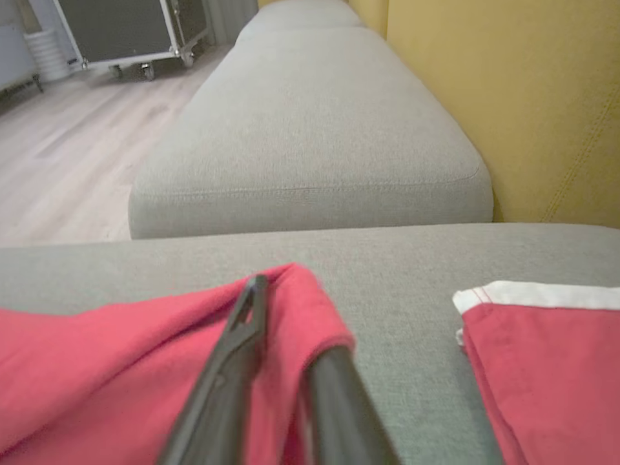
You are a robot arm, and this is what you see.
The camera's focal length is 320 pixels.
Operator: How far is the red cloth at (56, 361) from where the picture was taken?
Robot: Close to 0.116 m.
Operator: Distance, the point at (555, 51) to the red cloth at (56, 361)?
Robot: That's roughly 0.544 m.
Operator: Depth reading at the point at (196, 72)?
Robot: It's about 2.260 m away.
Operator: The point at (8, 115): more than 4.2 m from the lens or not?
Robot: no
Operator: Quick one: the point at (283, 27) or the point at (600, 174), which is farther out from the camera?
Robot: My answer is the point at (283, 27).
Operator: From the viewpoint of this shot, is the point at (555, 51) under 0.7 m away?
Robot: yes
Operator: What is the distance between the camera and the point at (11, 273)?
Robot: Approximately 0.275 m.
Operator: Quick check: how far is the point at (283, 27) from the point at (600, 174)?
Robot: It's about 1.317 m.
